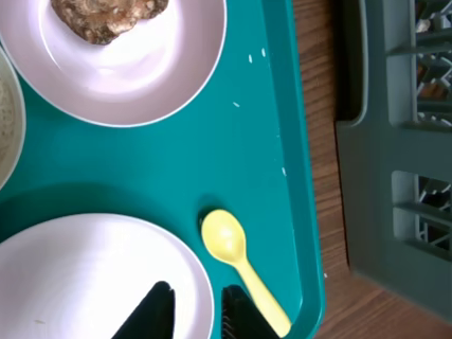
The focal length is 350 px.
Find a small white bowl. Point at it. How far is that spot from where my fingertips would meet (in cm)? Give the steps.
Where the fingertips would meet: pixel (195, 298), depth ≈ 9.5 cm
Small white bowl: pixel (121, 84), depth ≈ 22.3 cm
Ahead = object depth − fingertip depth = 22.3 − 9.5 = 12.8 cm
Right of the fingertips ≈ -4.9 cm
Down from the fingertips ≈ -9.4 cm
Total distance = √(ahead² + right² + down²) = √(12.8² + (-4.9)² + (-9.4)²) = 16.6 cm
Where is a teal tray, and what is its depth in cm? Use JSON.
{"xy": [220, 158], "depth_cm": 26.7}
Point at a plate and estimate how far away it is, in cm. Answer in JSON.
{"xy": [43, 301], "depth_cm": 24.3}
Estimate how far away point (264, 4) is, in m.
0.248
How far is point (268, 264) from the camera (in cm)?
30.8
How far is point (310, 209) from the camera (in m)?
0.293
